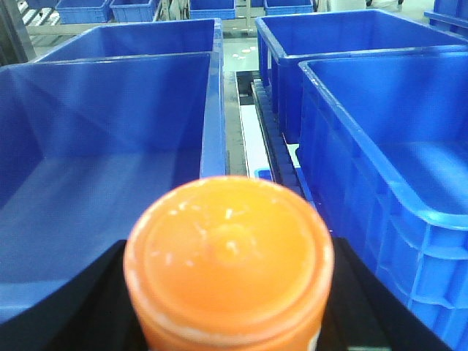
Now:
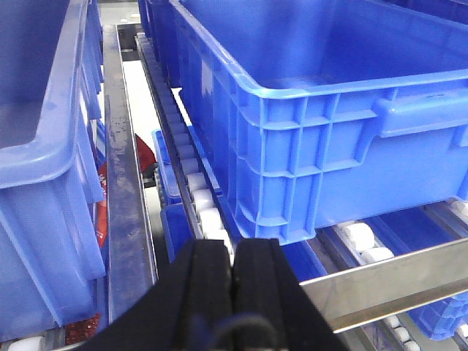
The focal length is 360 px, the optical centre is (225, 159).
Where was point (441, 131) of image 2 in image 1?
out of view
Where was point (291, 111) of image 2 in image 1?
[461, 238]
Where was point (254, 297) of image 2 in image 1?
on the gripper
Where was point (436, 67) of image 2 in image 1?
out of view
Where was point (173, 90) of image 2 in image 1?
[289, 145]
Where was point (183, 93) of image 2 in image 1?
[300, 152]
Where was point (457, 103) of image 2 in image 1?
out of view
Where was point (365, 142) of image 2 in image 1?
out of view
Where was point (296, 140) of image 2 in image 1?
[463, 270]
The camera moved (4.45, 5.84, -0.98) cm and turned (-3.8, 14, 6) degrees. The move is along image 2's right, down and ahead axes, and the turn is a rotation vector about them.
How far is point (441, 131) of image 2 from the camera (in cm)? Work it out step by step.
In image 1: out of view, so can't triangulate
Depth ≈ 33.0 cm
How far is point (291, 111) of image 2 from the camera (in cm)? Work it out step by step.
In image 1: (461, 238)
Lens distortion: small
With the camera's turn undone = (461, 238) rotated by (3.8, -14, -6) degrees = (354, 188)
Shift in y = 188 - 111 = 77 px
Pixels from centre = 188 - 159 = 29 px
Depth = (focal length × move down - pixels from centre × move ahead) / shift = (360 × 5.84 - 29 × (-0.98)) / 77 = (2102.4 - (-28.42)) / 77 = 2130.82 / 77 = 27.7 cm
